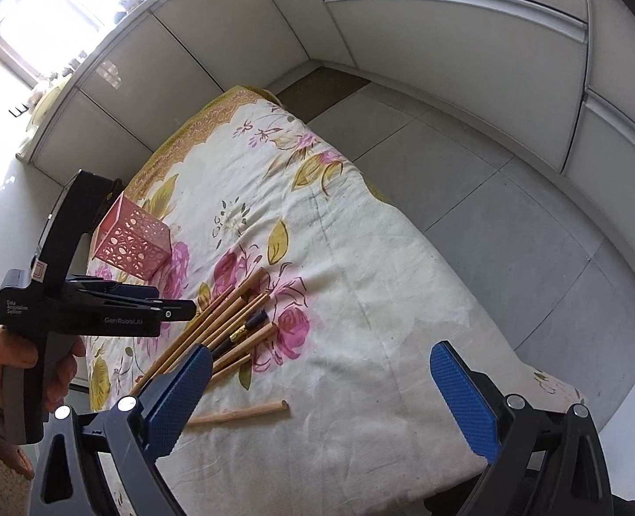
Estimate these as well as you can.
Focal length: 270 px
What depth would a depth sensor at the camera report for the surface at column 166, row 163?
51.2 cm

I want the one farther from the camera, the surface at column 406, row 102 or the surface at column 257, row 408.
the surface at column 406, row 102

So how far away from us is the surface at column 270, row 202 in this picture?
28.3 cm

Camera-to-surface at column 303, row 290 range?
21.7 cm

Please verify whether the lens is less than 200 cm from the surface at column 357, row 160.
yes

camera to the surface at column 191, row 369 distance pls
9.2 cm

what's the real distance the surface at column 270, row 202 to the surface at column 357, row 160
48.8 cm

